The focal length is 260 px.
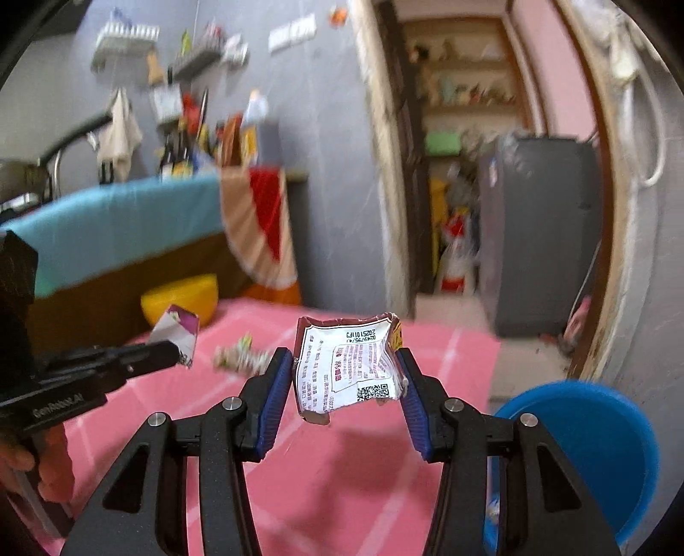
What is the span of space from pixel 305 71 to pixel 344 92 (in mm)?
158

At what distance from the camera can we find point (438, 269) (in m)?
1.571

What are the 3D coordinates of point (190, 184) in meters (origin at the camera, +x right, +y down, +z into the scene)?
(-0.259, -0.174, 0.379)

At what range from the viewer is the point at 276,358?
0.347 ft

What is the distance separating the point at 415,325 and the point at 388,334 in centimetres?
22.7

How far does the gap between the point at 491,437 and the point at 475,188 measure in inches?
63.52

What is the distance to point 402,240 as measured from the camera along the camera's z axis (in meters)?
0.709

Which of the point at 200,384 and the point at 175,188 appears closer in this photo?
the point at 200,384

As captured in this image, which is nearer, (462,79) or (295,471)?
(295,471)

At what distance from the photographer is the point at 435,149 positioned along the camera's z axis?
4.785ft

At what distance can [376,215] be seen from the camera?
2.246 feet

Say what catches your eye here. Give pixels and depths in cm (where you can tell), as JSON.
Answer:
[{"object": "pink table", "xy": [342, 471], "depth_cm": 14.7}, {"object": "blue bin", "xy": [599, 445]}, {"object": "crumpled red-and-white packet", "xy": [349, 368], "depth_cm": 9.8}]

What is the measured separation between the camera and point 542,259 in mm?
817

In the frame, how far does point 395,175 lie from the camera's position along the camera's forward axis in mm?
644

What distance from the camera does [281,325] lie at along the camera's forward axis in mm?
374

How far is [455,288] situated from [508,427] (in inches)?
62.67

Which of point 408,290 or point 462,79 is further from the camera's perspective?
point 462,79

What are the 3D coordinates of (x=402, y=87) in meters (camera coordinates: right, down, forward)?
(0.360, -1.139, 1.165)
